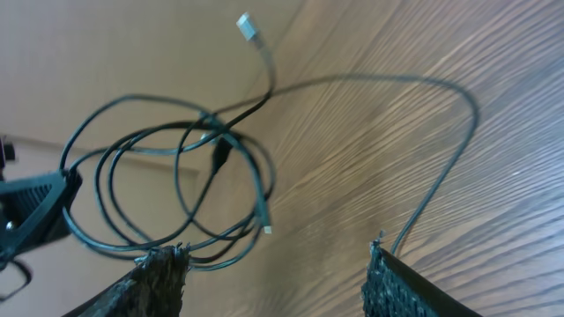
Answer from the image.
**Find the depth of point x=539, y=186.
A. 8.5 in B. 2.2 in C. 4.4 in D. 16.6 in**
A

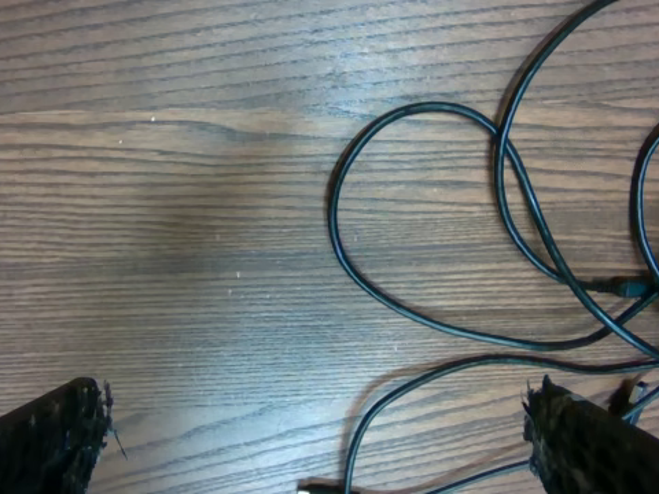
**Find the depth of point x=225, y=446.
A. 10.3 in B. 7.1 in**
A

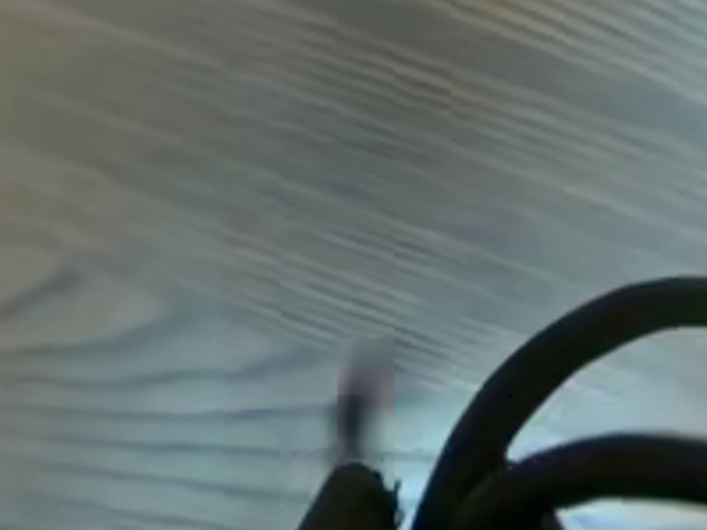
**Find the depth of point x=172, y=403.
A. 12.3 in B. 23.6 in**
A

